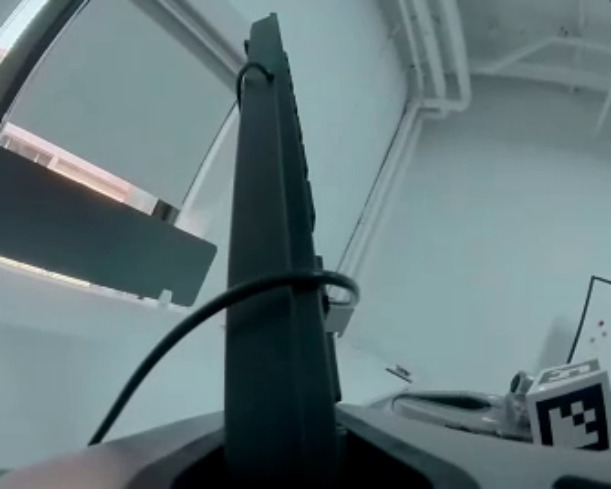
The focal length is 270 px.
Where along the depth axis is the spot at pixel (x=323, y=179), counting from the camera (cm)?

It's roughly 105.4 centimeters from the lens.

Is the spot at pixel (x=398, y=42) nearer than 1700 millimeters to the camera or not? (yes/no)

yes

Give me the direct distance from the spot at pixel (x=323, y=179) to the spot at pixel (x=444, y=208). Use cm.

Straight line: 104.5 centimeters.

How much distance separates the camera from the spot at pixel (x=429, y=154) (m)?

Depth: 1.838 meters.

